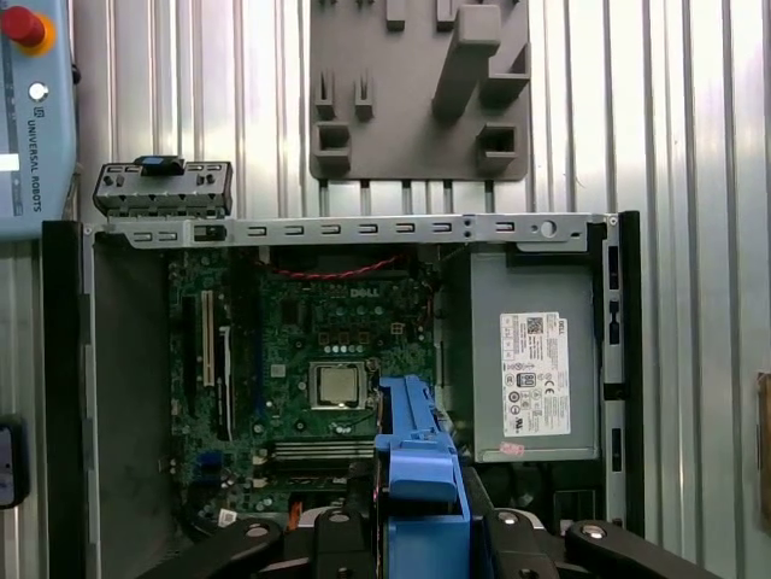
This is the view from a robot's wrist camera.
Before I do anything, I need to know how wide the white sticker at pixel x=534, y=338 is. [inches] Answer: 1.6 inches
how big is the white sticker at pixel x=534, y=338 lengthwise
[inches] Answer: 3.1 inches
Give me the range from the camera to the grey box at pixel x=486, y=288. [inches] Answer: 11.8 inches
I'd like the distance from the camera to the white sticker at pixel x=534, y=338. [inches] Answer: 11.8 inches
